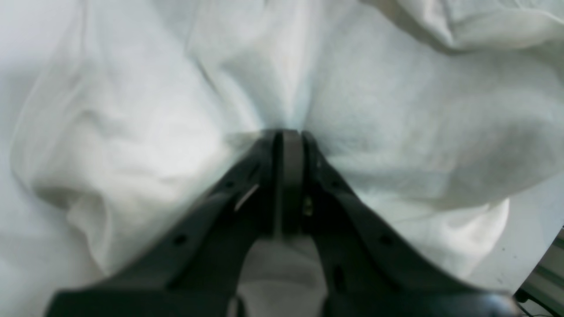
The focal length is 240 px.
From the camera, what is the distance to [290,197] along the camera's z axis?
9.3cm

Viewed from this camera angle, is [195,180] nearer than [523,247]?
Yes

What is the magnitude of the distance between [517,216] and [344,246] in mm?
163

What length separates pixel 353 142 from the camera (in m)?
0.119

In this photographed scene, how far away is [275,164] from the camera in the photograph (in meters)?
0.097

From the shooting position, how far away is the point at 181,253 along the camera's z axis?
5.7 centimetres

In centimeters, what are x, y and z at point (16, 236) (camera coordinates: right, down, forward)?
(-12.3, 3.4, 10.6)

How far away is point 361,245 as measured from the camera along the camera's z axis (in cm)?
6.3

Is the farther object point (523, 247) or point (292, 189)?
point (523, 247)

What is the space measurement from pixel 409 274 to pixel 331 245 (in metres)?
0.031

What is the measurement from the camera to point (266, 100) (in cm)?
11.0

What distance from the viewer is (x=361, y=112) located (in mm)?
118

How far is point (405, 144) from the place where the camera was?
123 mm

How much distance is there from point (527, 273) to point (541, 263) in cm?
5.3

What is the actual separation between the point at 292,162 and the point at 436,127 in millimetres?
86

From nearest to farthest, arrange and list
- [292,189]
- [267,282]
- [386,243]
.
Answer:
[386,243] → [292,189] → [267,282]

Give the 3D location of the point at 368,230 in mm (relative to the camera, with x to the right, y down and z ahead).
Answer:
(22, 19, 65)

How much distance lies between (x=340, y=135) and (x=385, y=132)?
24mm

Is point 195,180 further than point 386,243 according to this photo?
Yes

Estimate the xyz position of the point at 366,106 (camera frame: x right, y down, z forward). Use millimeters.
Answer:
(39, -27, 118)

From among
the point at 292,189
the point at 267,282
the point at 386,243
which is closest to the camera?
the point at 386,243

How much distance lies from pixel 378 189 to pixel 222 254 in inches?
3.39

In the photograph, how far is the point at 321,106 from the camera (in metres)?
0.116
